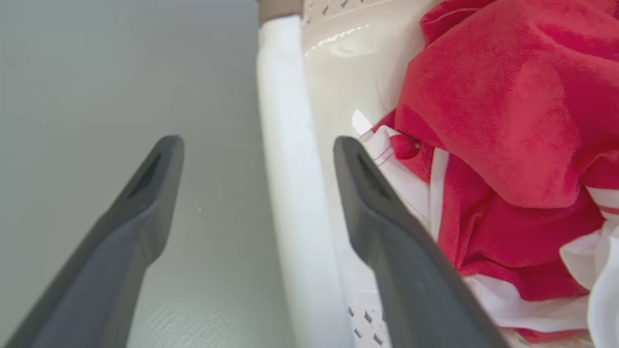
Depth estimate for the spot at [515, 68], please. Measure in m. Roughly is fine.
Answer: 0.16 m, roughly.
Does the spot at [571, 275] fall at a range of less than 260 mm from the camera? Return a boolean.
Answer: True
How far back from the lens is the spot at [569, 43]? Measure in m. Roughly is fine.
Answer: The spot at [569, 43] sits about 0.16 m away.
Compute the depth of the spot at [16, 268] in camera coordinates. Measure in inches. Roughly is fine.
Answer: 8 in or so.
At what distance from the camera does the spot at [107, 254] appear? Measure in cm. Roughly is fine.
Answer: 7 cm, roughly.
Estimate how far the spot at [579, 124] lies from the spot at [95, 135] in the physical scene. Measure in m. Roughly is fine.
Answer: About 0.25 m apart.
